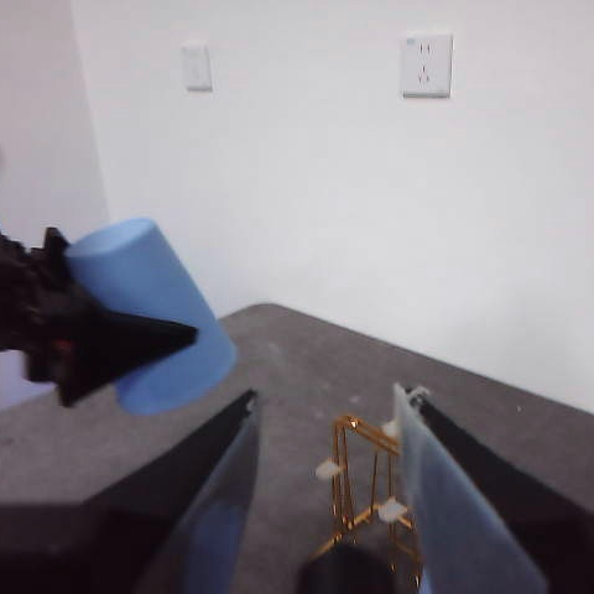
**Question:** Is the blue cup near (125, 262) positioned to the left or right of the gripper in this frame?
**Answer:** left

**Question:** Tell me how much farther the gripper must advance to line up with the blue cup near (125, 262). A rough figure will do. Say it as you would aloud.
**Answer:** twenty-two centimetres

